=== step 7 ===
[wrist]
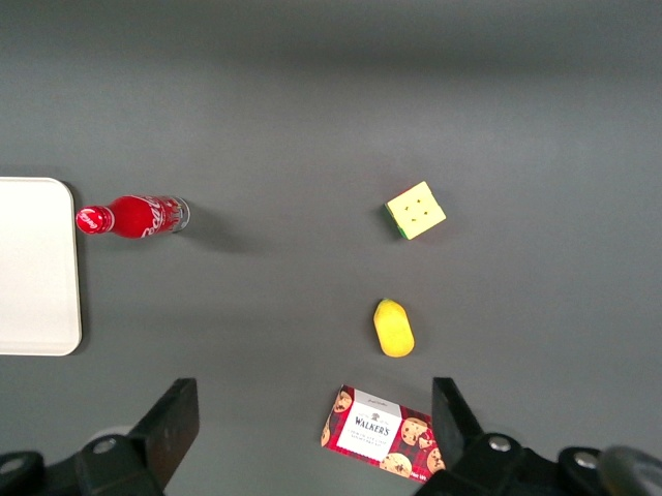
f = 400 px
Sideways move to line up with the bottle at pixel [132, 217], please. Centering the tool tip on the bottle at pixel [132, 217] calls for a sideways translation of 8.7in left.
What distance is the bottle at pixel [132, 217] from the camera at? From the look of it, the bottle at pixel [132, 217] is 17.5in from the camera.
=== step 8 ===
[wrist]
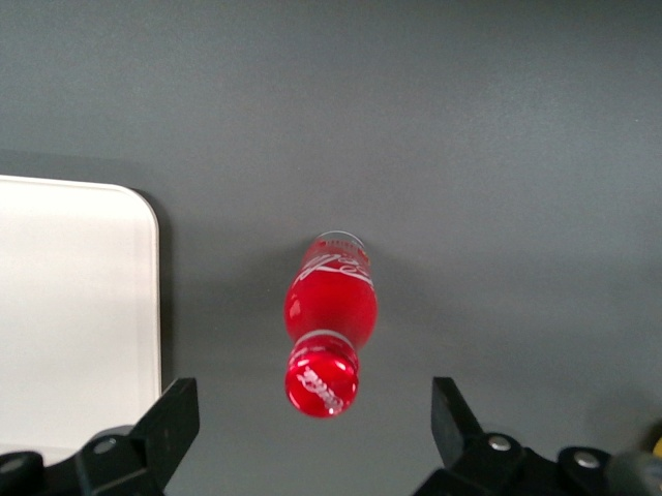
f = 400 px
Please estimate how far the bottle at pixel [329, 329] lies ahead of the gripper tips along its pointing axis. For the fingertips to be even with the bottle at pixel [329, 329], the arm must advance 0.9in.
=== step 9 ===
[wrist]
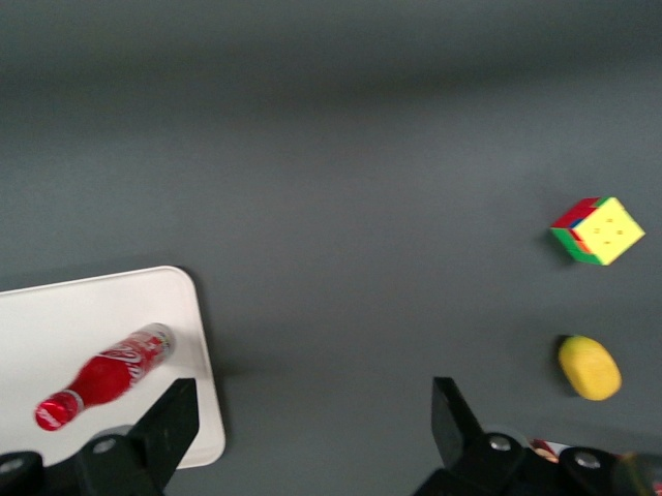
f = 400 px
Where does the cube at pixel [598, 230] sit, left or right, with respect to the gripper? To line up with the cube at pixel [598, 230], the gripper must shift right.
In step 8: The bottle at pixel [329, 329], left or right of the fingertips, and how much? The off-center distance of the bottle at pixel [329, 329] from the gripper centerline is 0.3in right.
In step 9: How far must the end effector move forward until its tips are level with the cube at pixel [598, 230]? The approach depth from the fingertips to the cube at pixel [598, 230] is about 11.6in.
